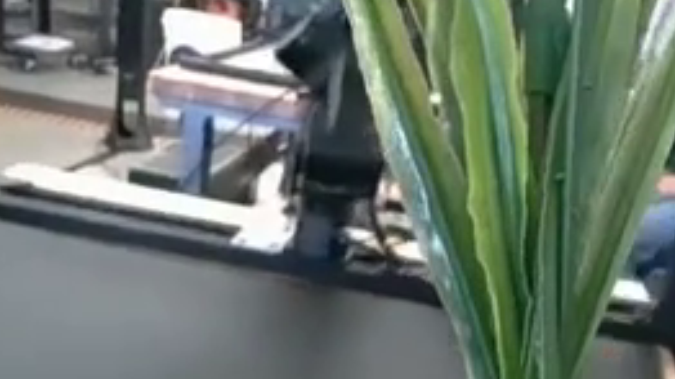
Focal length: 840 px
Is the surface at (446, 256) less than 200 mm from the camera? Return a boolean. True
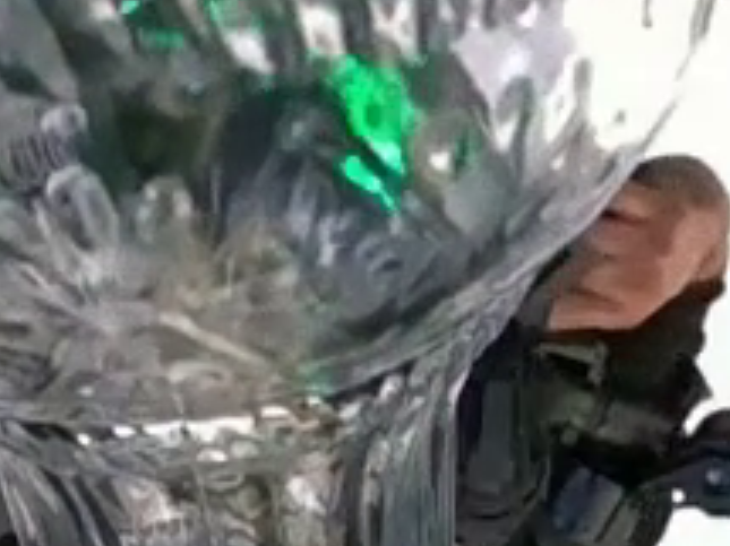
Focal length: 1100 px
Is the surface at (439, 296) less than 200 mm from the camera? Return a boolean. True
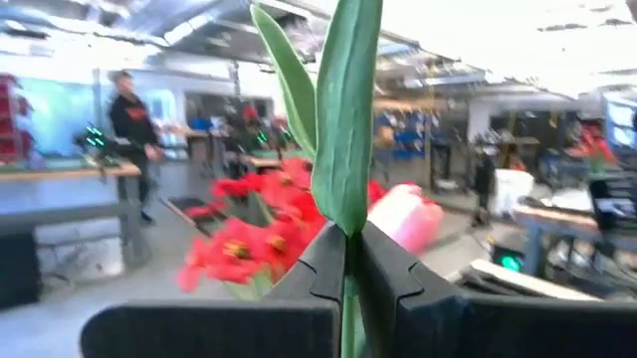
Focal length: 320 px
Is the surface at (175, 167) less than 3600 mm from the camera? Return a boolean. False
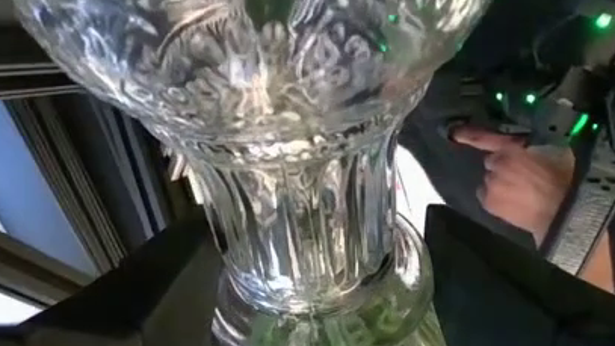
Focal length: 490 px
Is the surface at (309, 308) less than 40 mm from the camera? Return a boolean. False
